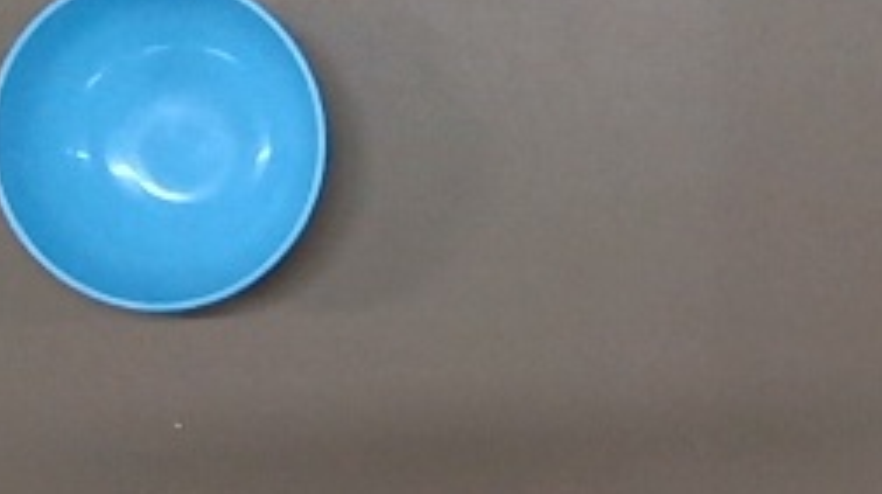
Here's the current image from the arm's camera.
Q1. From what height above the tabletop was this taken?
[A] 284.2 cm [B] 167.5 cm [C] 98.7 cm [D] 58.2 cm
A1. D

